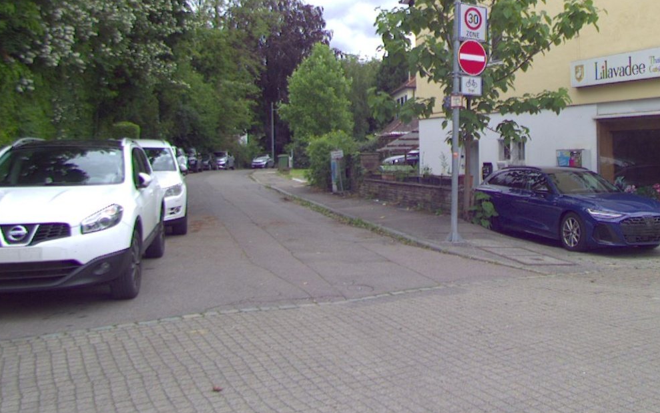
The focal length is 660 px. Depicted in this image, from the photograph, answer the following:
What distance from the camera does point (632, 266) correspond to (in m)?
9.40

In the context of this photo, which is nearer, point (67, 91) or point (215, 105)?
point (67, 91)

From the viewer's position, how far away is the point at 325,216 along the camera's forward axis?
15.6 metres

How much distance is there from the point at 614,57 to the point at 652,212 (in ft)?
15.4

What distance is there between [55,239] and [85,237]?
0.81ft

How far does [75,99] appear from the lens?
13.6 meters

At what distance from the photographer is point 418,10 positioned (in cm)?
1270

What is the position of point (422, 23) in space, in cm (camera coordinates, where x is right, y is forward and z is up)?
(183, 1278, 348)

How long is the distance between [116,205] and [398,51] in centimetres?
850

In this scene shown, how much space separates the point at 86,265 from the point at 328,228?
702 centimetres

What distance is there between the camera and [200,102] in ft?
150

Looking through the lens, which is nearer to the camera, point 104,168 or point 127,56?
point 104,168

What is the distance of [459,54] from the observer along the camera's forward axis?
11.0m

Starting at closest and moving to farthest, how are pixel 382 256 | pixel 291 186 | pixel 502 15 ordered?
pixel 382 256 < pixel 502 15 < pixel 291 186

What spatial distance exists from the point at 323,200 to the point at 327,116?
91.2 ft

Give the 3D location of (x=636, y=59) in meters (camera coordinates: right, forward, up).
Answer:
(6.56, 13.31, 2.98)

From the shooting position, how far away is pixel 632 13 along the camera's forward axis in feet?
44.3

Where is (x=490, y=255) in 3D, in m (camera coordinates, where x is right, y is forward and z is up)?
(2.39, 9.69, -0.71)

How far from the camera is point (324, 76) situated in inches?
1764

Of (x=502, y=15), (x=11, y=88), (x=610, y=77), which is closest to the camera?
(x=11, y=88)

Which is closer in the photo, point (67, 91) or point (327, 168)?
point (67, 91)

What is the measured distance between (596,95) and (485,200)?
404 centimetres

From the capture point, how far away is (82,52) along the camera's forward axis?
13.1m
